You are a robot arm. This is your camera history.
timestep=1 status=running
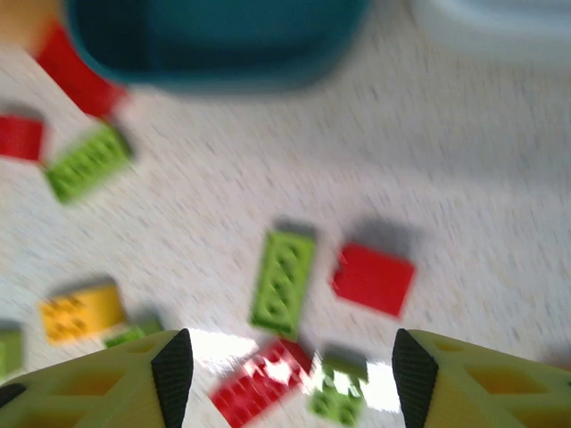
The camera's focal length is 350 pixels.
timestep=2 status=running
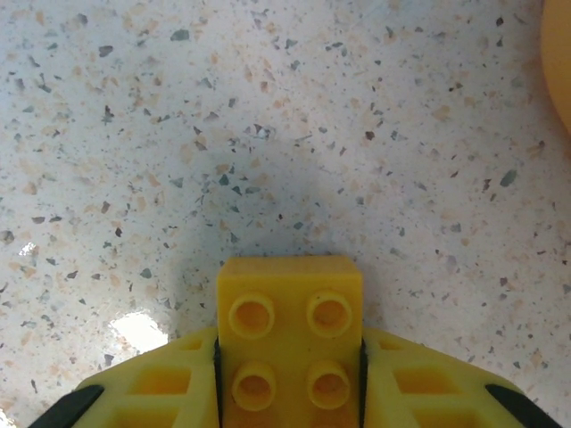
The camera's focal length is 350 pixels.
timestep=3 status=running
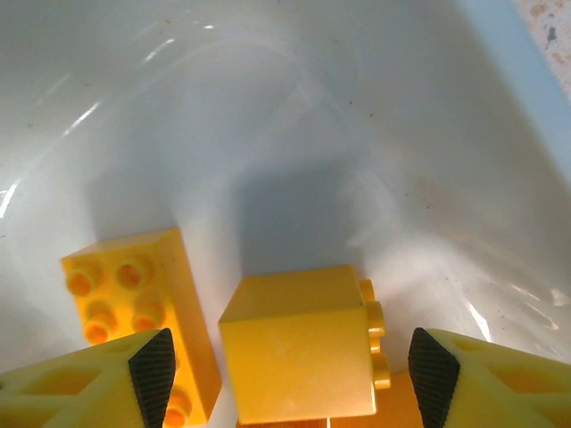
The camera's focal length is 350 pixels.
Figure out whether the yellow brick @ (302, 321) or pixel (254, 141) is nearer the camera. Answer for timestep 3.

The yellow brick @ (302, 321).

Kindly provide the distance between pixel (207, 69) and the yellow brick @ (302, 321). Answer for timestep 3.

About 3.1 inches.

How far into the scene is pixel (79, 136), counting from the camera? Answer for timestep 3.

About 4.3 inches.

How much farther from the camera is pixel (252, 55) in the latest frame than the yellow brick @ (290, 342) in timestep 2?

1.1 inches.

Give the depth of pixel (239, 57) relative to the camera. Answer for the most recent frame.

About 4.0 inches.

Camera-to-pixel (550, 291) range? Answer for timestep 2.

About 4.0 inches.

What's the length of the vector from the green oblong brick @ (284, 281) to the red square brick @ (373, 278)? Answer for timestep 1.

About 2.3 inches.

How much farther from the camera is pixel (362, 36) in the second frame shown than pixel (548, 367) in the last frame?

0.9 inches.

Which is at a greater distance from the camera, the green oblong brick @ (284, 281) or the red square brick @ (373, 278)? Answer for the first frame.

The green oblong brick.

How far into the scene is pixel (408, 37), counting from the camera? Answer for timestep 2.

About 3.5 inches.

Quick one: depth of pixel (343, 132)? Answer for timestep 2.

About 3.6 inches.

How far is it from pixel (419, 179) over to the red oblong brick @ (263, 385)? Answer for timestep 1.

About 6.4 inches.

